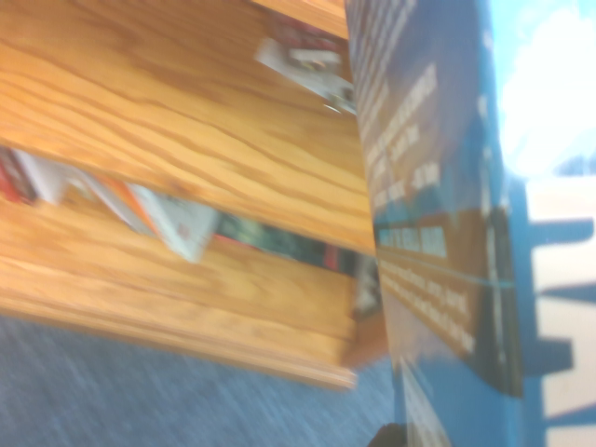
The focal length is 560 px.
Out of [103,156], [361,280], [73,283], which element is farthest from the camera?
[361,280]

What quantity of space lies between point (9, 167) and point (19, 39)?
0.279 meters

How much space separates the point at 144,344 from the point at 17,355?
8.71 inches

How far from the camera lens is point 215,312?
1075mm

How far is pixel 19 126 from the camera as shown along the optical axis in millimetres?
654

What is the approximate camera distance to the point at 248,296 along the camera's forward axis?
1.110 meters

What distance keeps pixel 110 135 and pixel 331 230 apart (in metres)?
0.303

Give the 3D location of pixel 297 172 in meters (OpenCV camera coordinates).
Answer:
(-0.003, -0.062, 0.771)

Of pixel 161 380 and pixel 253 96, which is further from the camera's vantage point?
pixel 161 380

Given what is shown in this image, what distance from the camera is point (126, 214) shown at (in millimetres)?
1008

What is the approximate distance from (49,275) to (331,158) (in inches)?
21.48

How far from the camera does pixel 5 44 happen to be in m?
0.687

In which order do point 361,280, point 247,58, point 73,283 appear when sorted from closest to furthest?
point 247,58 < point 73,283 < point 361,280

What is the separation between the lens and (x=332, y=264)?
1207 mm

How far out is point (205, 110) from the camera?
0.754 metres

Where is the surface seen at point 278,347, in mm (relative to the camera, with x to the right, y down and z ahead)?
(-40, 254, 1102)

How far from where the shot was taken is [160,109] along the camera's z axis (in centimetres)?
73.1

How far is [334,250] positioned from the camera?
120.6 cm

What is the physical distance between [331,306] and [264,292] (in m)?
0.148

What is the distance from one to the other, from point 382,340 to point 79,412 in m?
0.566

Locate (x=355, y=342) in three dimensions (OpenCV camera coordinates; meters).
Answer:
(0.113, 0.253, 1.146)

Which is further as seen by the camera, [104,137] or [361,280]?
[361,280]

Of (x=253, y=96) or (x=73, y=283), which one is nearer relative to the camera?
(x=253, y=96)
